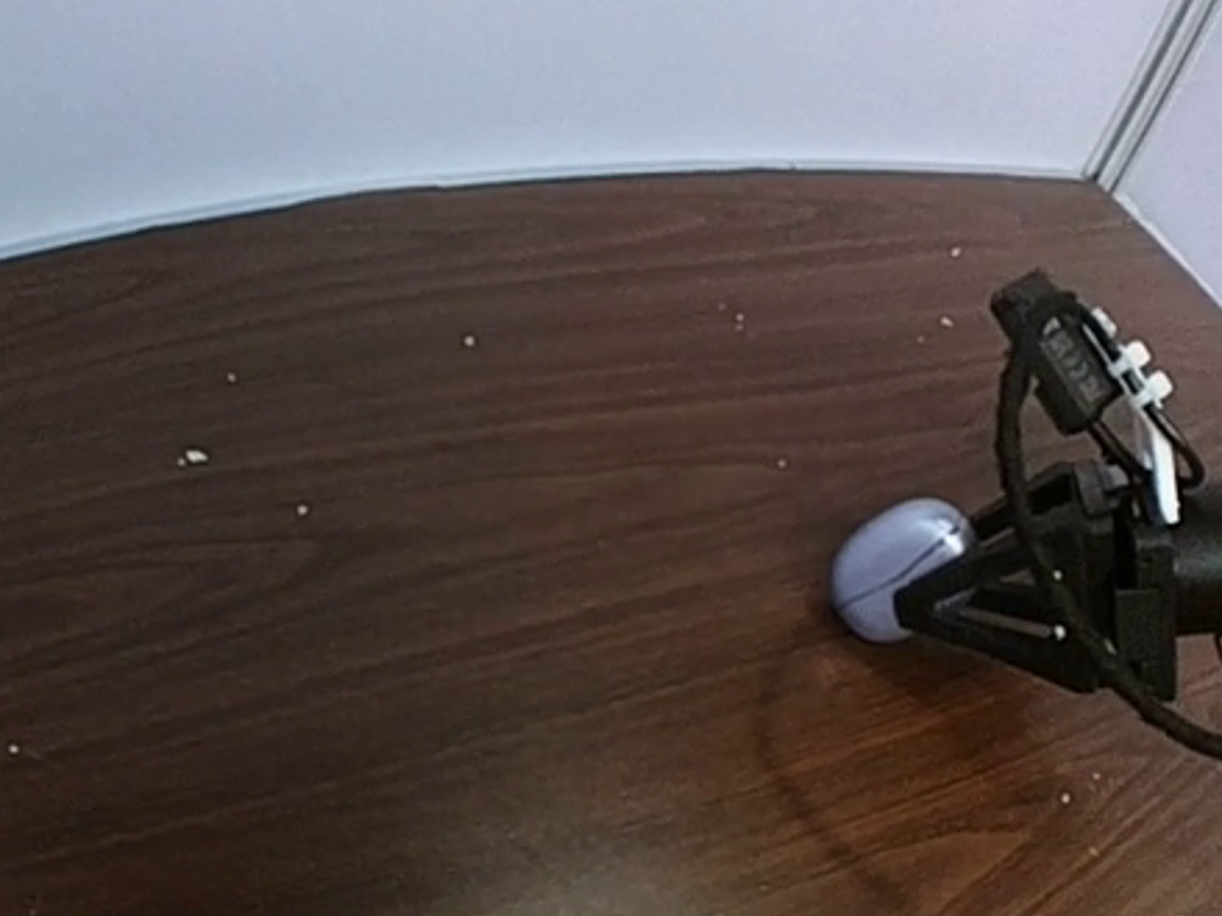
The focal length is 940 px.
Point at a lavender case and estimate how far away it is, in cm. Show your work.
Location: (900, 566)
Edge pixels: (849, 627), (939, 499)
Apparent size = sqrt((939 - 849)**2 + (627 - 499)**2) = 156 px
Physical size ~ 6.2 cm
Distance from the camera = focal length * physical size / apparent size = 940 * 6.2 / 156 = 37.4 cm
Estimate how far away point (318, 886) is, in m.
0.276
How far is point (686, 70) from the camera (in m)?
0.528
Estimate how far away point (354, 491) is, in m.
0.370
